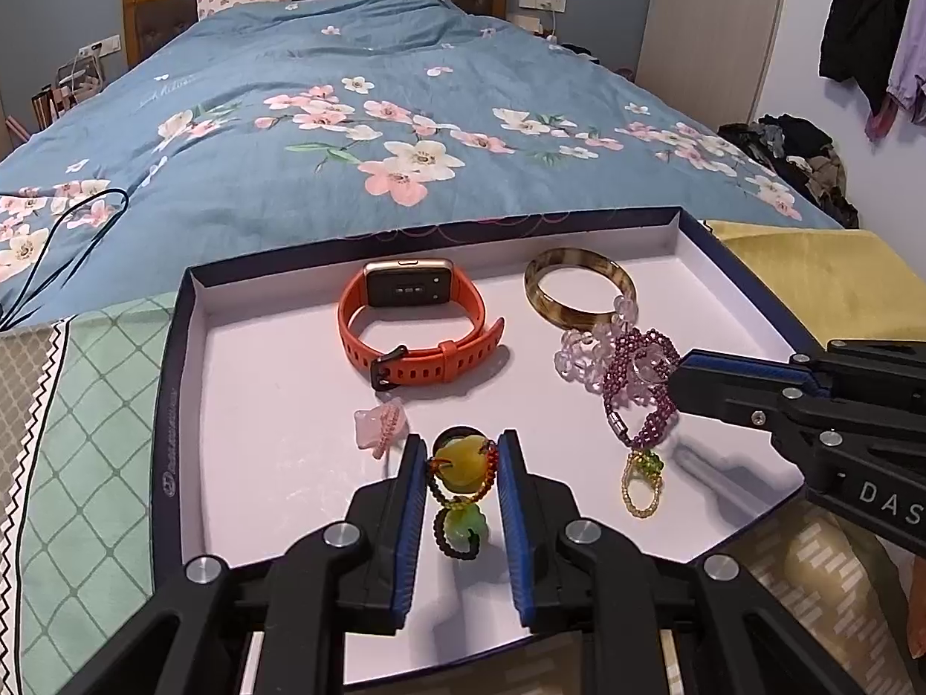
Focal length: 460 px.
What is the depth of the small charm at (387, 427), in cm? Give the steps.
Real span ≈ 2.1 cm
Endpoints: (356, 439), (407, 421)
Span in the image = √((407 − 356)² + (439 − 421)²) = 54 px
Depth = focal length × real span / span in the image = 460 × 2.1 / 54 = 17.9 cm
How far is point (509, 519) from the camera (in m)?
0.091
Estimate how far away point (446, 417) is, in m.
0.183
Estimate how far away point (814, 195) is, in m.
1.143
